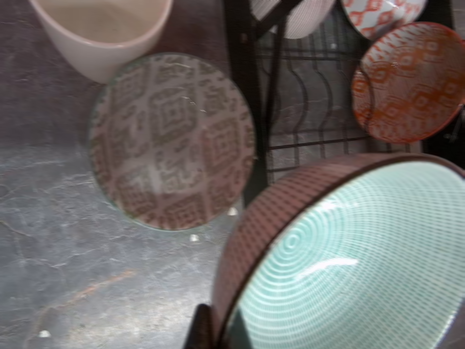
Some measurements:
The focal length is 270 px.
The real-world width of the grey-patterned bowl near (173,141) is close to 11.9 centimeters.
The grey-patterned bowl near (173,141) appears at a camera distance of 23.5 centimeters.
